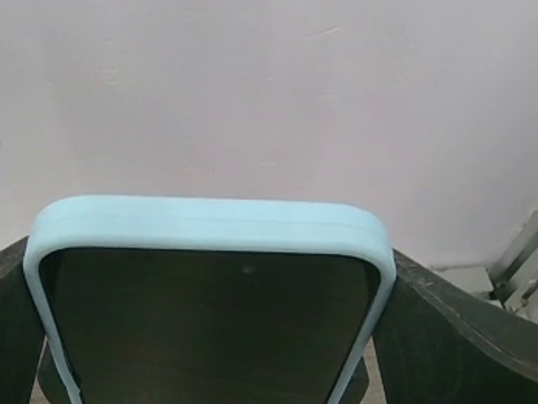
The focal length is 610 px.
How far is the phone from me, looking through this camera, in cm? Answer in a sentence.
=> Along the camera's viewing axis, the phone is 13.1 cm out.
